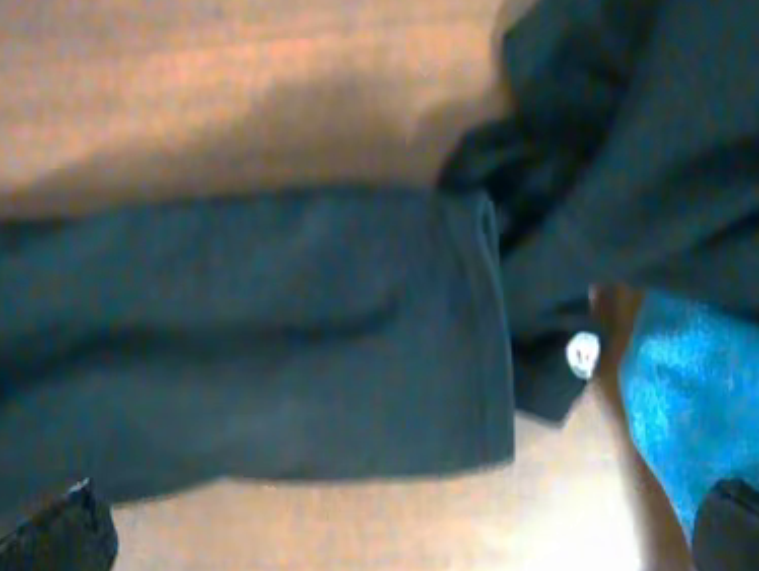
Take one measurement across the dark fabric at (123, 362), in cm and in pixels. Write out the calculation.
Real size ≈ 12.8 cm
Edge pixels: (110, 215), (136, 496)
Size in the image = √((136 - 110)² + (496 - 215)²) = 282 px
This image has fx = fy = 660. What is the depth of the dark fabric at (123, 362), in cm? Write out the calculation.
Depth = focal length × real size / size in the image = 660 × 12.8 / 282 = 30.0 cm
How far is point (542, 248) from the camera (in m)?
0.256
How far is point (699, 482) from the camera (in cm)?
26.7
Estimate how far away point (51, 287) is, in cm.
28.8
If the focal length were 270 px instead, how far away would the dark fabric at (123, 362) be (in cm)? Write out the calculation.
Depth = focal length × real size / size in the image = 270 × 12.8 / 282 = 12.3 cm
